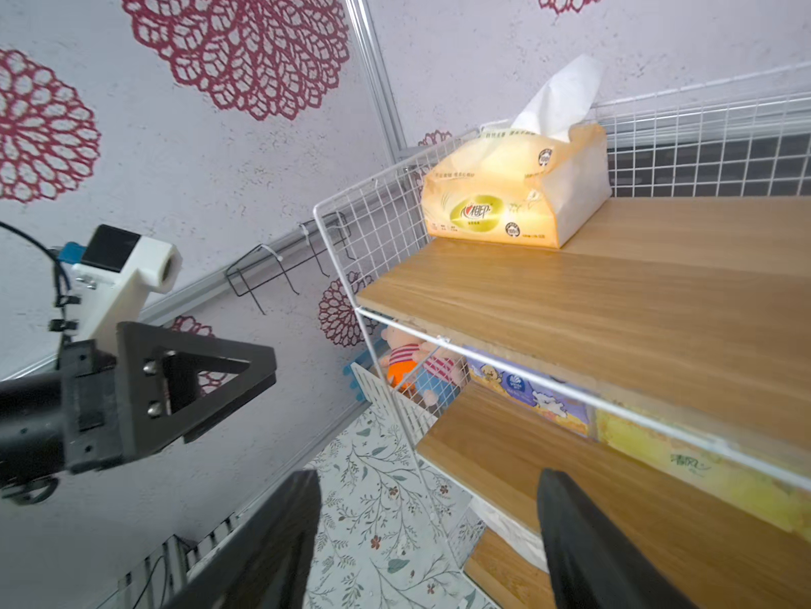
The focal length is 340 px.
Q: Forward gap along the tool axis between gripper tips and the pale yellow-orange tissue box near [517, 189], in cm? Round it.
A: 18
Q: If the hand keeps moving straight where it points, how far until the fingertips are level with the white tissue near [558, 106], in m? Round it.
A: 0.23
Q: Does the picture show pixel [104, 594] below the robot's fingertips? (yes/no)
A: yes
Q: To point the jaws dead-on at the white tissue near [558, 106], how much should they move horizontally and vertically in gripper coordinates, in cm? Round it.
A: 10 to the right / 9 up
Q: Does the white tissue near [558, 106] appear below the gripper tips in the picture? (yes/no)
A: no
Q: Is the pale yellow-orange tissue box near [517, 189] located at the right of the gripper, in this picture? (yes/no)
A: yes
